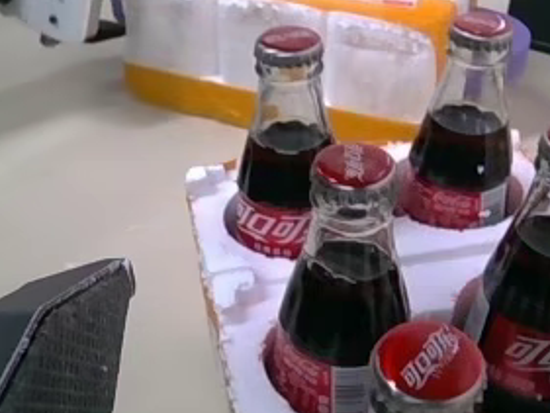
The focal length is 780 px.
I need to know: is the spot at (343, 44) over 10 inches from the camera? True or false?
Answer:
true
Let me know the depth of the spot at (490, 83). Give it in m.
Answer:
roughly 0.340 meters
